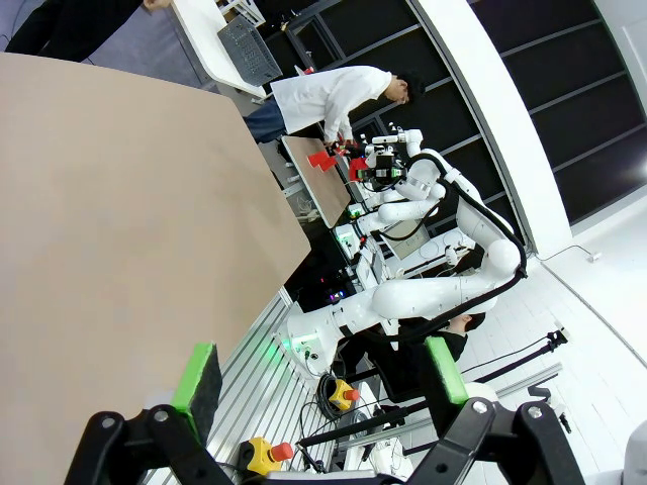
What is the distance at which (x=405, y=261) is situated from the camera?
351.8 centimetres

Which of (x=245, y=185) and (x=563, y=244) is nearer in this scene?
(x=245, y=185)

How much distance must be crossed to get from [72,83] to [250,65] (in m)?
1.042

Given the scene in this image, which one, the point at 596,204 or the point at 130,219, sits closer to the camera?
the point at 130,219

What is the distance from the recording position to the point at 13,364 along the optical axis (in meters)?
0.250

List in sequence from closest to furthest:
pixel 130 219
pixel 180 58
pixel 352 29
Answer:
pixel 130 219
pixel 180 58
pixel 352 29

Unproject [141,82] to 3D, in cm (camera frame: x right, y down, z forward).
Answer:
(-39.0, -35.7, 66.6)

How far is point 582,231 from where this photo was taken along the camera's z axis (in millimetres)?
3570

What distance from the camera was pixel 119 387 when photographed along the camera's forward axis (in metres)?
0.363

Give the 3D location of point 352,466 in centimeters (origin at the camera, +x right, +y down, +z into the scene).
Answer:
(8.9, 65.5, 97.0)

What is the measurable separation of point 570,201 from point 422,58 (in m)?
2.358

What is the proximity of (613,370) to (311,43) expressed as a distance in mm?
4101

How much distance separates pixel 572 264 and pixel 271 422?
3726 millimetres

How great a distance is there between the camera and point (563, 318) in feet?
8.960

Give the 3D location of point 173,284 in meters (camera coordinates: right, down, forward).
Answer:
(-0.232, 0.056, 0.539)

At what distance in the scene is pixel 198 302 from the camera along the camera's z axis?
22.68 inches

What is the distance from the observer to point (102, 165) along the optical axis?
486 millimetres

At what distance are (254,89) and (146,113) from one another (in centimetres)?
93.1

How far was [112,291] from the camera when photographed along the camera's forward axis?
1.376ft

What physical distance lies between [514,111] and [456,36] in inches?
38.62

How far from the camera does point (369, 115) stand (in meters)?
3.669

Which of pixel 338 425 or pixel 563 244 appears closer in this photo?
pixel 338 425

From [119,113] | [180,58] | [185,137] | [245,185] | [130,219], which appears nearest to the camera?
[130,219]
